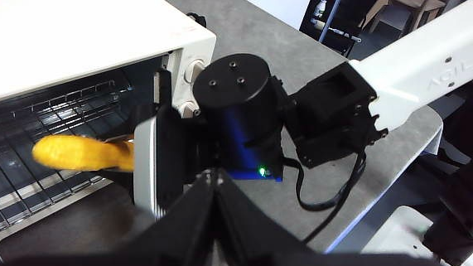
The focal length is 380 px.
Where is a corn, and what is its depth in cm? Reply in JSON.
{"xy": [74, 154], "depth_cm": 29.2}
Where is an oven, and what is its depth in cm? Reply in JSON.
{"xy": [50, 14], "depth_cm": 46.2}
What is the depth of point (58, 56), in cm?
39.4
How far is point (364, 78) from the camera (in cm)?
30.8
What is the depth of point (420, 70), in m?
0.307
